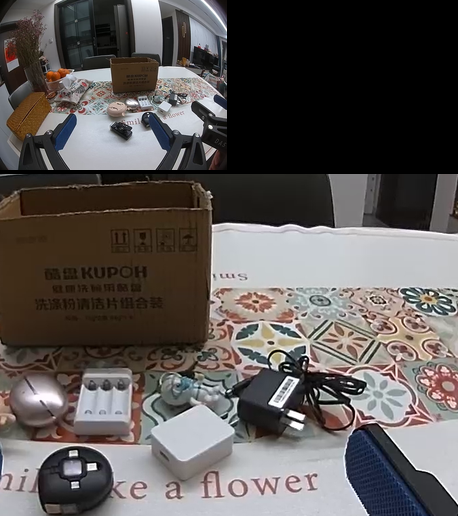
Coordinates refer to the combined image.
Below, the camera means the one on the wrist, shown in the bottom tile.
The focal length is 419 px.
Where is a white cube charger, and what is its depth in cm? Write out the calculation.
Pixel: (191, 440)
Opposite edges: (160, 461), (225, 420)
Size in pixels = sqrt((225 - 160)**2 + (461 - 420)**2) = 77 px
Actual size ~ 5.9 cm
Depth = focal length * actual size / size in pixels = 419 * 5.9 / 77 = 32.1 cm
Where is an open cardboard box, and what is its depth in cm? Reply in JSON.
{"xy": [98, 266], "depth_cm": 39.1}
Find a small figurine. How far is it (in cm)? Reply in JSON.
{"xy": [188, 388], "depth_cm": 35.3}
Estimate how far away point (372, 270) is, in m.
0.63
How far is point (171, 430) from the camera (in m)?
0.31
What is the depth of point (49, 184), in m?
0.88
